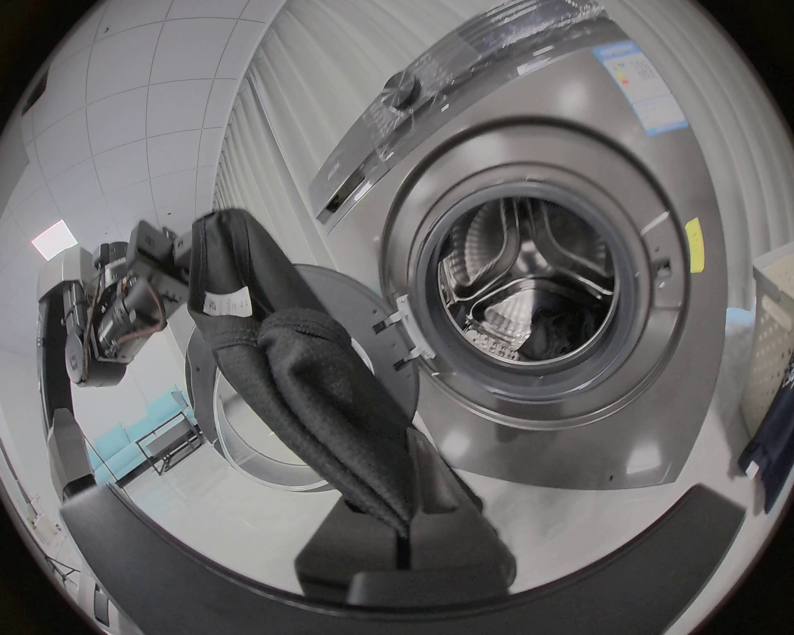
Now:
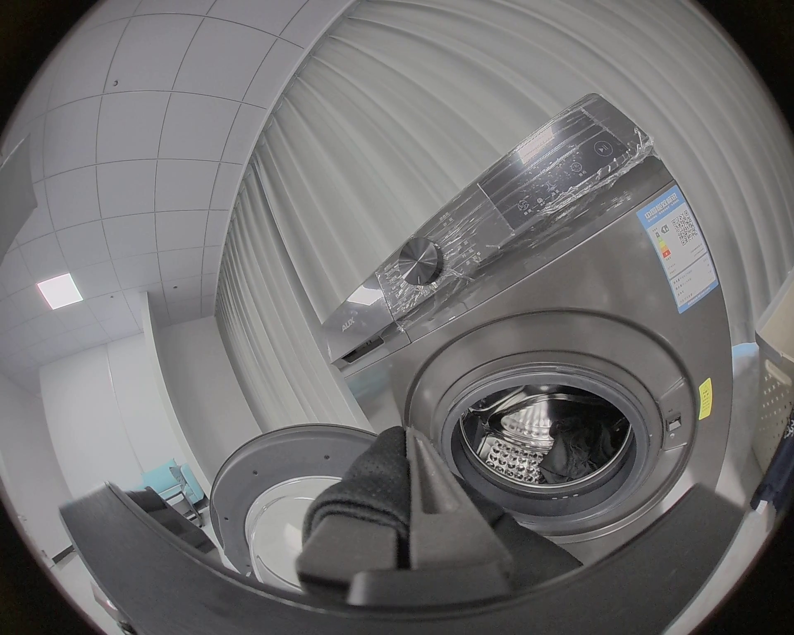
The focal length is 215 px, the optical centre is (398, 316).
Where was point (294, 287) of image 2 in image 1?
[289, 192]
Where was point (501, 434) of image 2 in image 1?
[482, 328]
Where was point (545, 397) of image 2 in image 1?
[526, 284]
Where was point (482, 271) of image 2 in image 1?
[454, 88]
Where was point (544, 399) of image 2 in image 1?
[525, 287]
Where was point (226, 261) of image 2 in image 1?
[220, 180]
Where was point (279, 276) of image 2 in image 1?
[274, 183]
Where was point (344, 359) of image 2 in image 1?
[327, 209]
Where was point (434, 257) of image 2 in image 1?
[412, 83]
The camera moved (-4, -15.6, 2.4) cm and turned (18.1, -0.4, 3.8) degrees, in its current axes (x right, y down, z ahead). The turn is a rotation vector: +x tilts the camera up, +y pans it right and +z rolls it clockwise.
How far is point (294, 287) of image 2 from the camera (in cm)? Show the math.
In image 1: (289, 192)
Lens distortion: too large to triangulate
Depth by eye ~ 136.1 cm
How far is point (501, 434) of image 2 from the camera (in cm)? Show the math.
In image 1: (482, 328)
Lens distortion: too large to triangulate
Depth by eye ~ 56.7 cm
